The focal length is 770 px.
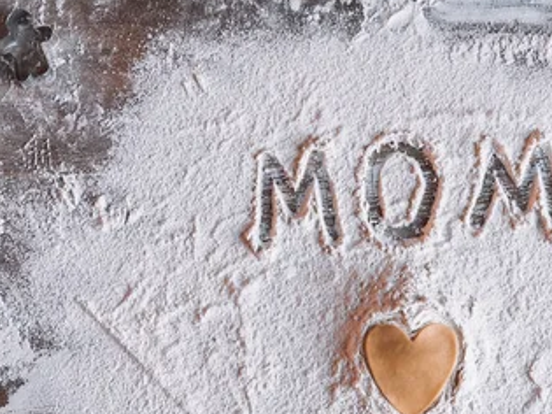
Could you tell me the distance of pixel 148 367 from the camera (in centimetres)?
85

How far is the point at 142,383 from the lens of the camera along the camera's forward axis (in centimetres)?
85

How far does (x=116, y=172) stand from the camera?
857mm

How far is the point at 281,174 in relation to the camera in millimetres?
843

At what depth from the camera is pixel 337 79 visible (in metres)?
0.84

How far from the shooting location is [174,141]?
851 mm

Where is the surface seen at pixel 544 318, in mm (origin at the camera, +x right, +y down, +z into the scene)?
(290, 120, 814)

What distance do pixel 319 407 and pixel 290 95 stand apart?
340 mm

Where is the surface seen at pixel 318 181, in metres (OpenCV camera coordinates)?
(0.05, -0.03, 0.84)

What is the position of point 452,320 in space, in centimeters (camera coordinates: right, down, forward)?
(19, 12, 81)

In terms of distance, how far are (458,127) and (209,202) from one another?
28 cm

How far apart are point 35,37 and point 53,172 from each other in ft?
0.47

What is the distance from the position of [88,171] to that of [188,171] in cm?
11

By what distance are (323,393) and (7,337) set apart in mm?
353

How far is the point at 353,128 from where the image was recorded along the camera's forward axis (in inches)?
32.8

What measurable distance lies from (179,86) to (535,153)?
0.39m

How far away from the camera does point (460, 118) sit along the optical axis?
2.70 ft

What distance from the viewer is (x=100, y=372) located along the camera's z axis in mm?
857
